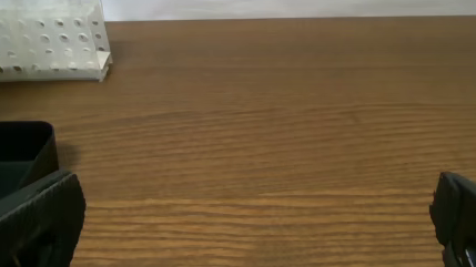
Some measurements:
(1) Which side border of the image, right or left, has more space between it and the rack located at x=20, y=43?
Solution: Right
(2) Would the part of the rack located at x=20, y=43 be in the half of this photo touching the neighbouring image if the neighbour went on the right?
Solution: No
